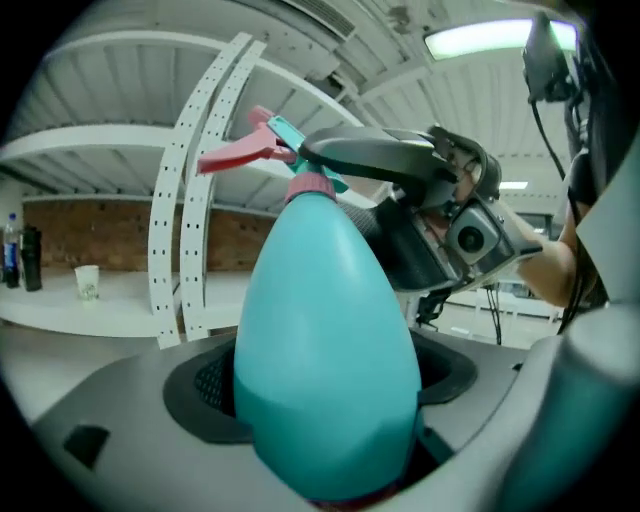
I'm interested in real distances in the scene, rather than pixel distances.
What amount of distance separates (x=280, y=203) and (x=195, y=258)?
62.6cm

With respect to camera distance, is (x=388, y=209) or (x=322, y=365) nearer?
(x=322, y=365)

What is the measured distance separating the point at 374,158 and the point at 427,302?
2.556m

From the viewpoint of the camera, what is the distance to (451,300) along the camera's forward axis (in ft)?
10.375

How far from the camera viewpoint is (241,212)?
3.018ft

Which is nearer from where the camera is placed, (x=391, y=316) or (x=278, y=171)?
(x=391, y=316)

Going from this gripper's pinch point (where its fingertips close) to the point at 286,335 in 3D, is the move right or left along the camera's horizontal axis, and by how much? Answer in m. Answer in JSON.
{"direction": "left", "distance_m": 0.023}

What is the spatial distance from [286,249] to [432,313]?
262.3 centimetres

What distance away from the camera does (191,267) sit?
0.282 meters

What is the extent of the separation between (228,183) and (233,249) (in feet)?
1.647

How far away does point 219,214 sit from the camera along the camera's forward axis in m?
0.828

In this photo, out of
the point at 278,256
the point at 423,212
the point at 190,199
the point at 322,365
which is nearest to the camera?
the point at 322,365

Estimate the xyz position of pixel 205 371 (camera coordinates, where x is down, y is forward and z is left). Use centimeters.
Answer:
(5.0, 4.6, 5.2)

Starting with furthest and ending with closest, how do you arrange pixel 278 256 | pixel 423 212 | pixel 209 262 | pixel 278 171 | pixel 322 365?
pixel 209 262, pixel 278 171, pixel 423 212, pixel 278 256, pixel 322 365

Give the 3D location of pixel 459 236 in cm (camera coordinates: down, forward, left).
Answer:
(-1.4, 8.4, -9.3)

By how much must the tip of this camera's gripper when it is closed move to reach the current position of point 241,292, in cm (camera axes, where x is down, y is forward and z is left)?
(7.5, 38.4, 30.7)

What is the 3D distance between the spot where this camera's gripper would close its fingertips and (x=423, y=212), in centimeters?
12.1

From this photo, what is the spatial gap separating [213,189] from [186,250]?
447mm

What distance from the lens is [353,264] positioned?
0.070 m

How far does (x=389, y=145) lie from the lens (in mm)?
65

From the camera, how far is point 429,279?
0.341ft

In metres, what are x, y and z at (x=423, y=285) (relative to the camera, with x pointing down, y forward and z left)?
(0.023, 0.106, -0.077)

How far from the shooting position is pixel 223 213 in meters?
0.845

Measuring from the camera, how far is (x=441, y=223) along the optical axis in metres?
0.107

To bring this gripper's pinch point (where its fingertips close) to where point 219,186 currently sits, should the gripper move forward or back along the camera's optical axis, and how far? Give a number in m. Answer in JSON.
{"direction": "forward", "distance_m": 0.442}

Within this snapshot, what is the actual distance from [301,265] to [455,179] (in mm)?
121

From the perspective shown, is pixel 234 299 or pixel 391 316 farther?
pixel 234 299
